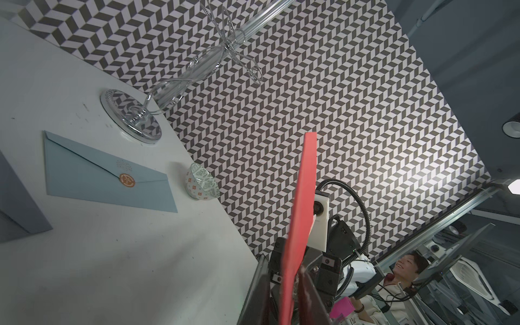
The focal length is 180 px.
**Which way, right or left, would I slide the gripper in a photo edit to move it away from the round brown wax seal?**
right

**Is there more horizontal room between the round brown wax seal and the right edge of the photo than between it and the left edge?**
yes

**Poking the envelope so it moves toward the image's vertical centre line: left or right side?**
left

